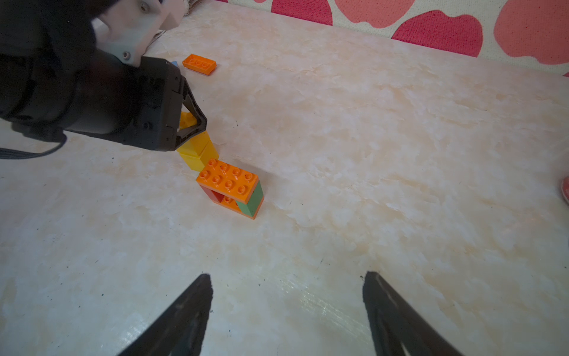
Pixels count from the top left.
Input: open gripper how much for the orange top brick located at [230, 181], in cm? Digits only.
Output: 3.3
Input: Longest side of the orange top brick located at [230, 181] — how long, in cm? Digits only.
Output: 6.3
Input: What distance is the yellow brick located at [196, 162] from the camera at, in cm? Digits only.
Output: 25.1
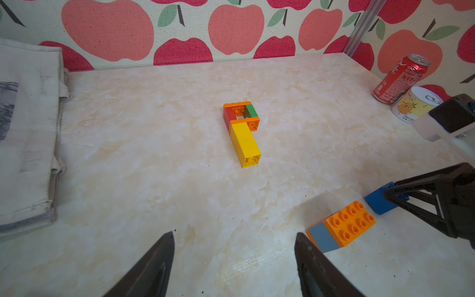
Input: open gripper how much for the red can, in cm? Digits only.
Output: 6.6
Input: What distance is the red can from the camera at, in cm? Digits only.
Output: 43.1
